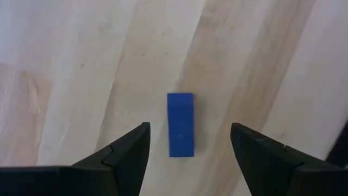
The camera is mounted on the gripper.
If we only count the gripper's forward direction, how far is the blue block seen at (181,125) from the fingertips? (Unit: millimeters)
31mm.

